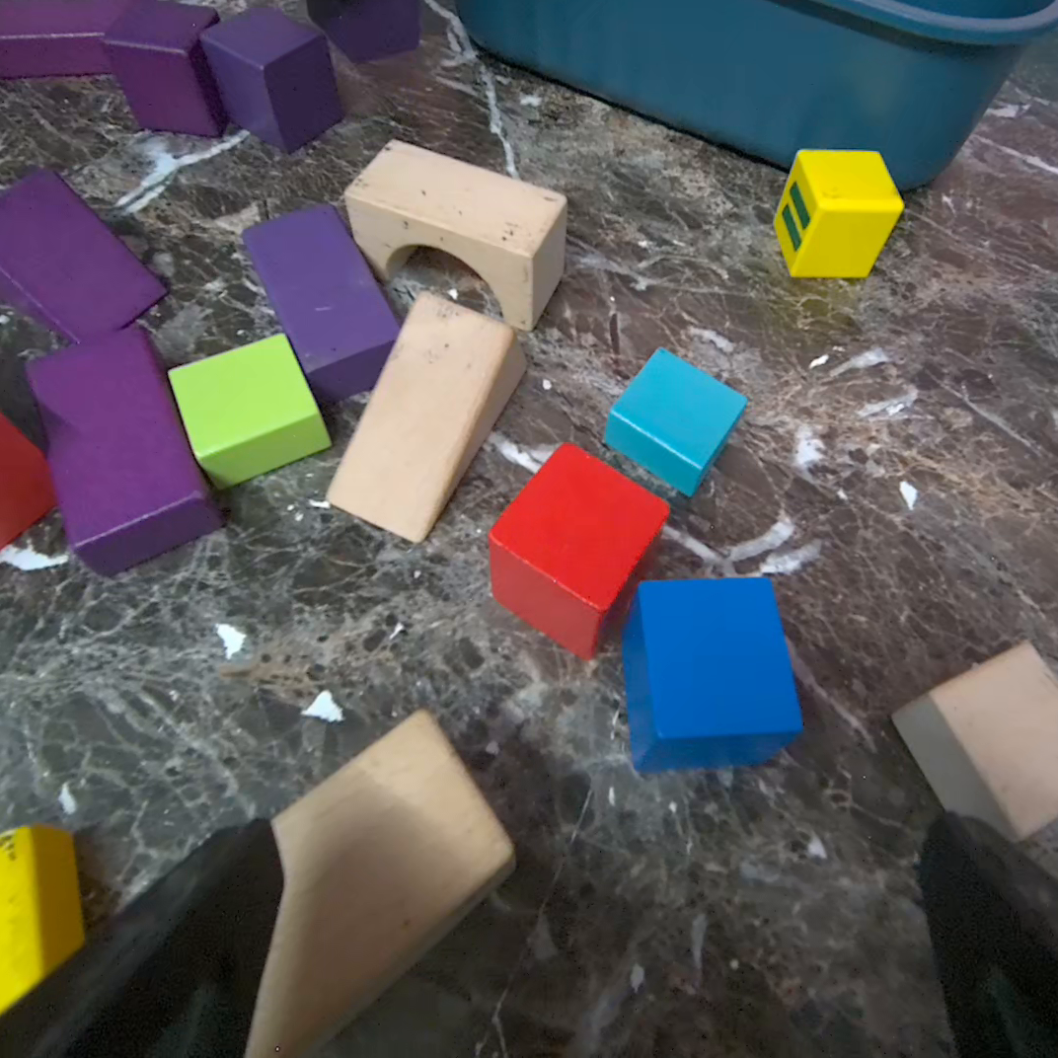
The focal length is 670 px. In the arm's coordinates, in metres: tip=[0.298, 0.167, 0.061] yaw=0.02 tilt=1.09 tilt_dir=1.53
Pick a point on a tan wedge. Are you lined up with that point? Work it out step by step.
Tan wedge: pixel (378, 858)
Spot straight below the gripper: (568, 902)
Gap right in the image ≈ -0.034 m
Gap up in the image ≈ 0.003 m
Image right, in the arm's axes = (cos(yaw), sin(yaw)) = (cos(0.02), sin(0.02)) = (1.000, 0.020)
Image up, in the arm's axes = (-sin(yaw), cos(yaw)) = (-0.020, 1.000)
Move = gap right × image right + gap up × image up = -0.034 × (1.000, 0.020) + 0.003 × (-0.020, 1.000) = (-0.034, 0.002) m
New position = tip + move = (0.298, 0.167) + (-0.034, 0.002) = (0.264, 0.169) m
Length of the move = √((-0.034)² + 0.002²) = 0.034 m
Lined up (within 0.02 m)? 0.034 ≥ 0.02, so no
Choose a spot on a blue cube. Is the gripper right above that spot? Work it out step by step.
Blue cube: pixel (709, 675)
Spot straight below the gripper: (568, 902)
Gap right in the image ≈ 0.025 m
Gap up in the image ≈ 0.033 m
Image right, in the arm's axes = (cos(yaw), sin(yaw)) = (cos(0.02), sin(0.02)) = (1.000, 0.020)
Image up, in the arm's axes = (-sin(yaw), cos(yaw)) = (-0.020, 1.000)
Move = gap right × image right + gap up × image up = 0.025 × (1.000, 0.020) + 0.033 × (-0.020, 1.000) = (0.024, 0.034) m
New position = tip + move = (0.298, 0.167) + (0.024, 0.034) = (0.322, 0.201) m
Length of the move = √(0.024² + 0.034²) = 0.042 m
Lined up (within 0.02 m)? 0.042 ≥ 0.02, so no
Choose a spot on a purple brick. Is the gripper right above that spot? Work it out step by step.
Purple brick: pixel (373, 9)
Spot straight below the gripper: (568, 902)
Gap right in the image ≈ -0.080 m
Gap up in the image ≈ 0.254 m
Image right, in the arm's axes = (cos(yaw), sin(yaw)) = (cos(0.02), sin(0.02)) = (1.000, 0.020)
Image up, in the arm's axes = (-sin(yaw), cos(yaw)) = (-0.020, 1.000)
Move = gap right × image right + gap up × image up = -0.080 × (1.000, 0.020) + 0.254 × (-0.020, 1.000) = (-0.085, 0.252) m
New position = tip + move = (0.298, 0.167) + (-0.085, 0.252) = (0.213, 0.419) m
Length of the move = √((-0.085)² + 0.252²) = 0.266 m
Lined up (within 0.02 m)? 0.266 ≥ 0.02, so no
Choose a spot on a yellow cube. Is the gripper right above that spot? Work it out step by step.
Yellow cube: pixel (837, 211)
Spot straight below the gripper: (568, 902)
Gap right in the image ≈ 0.080 m
Gap up in the image ≈ 0.176 m
Image right, in the arm's axes = (cos(yaw), sin(yaw)) = (cos(0.02), sin(0.02)) = (1.000, 0.020)
Image up, in the arm's axes = (-sin(yaw), cos(yaw)) = (-0.020, 1.000)
Move = gap right × image right + gap up × image up = 0.080 × (1.000, 0.020) + 0.176 × (-0.020, 1.000) = (0.076, 0.178) m
New position = tip + move = (0.298, 0.167) + (0.076, 0.178) = (0.374, 0.345) m
Length of the move = √(0.076² + 0.178²) = 0.194 m
Lined up (within 0.02 m)? 0.194 ≥ 0.02, so no
